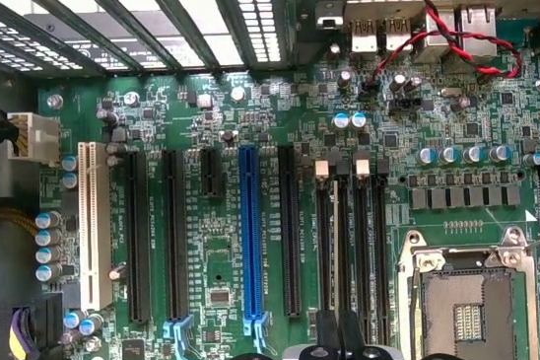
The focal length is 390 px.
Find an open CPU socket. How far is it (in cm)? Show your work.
Location: (470, 307)
Edge pixels: (398, 311), (536, 305)
Size in pixels = √((536 - 398)² + (311 - 305)²) = 138 px
Real size ≈ 7.7 cm
Distance from the camera = focal length · real size / size in pixels = 390 · 7.7 / 138 = 21.8 cm
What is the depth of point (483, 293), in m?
0.21
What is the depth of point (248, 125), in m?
0.21
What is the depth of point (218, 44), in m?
0.18
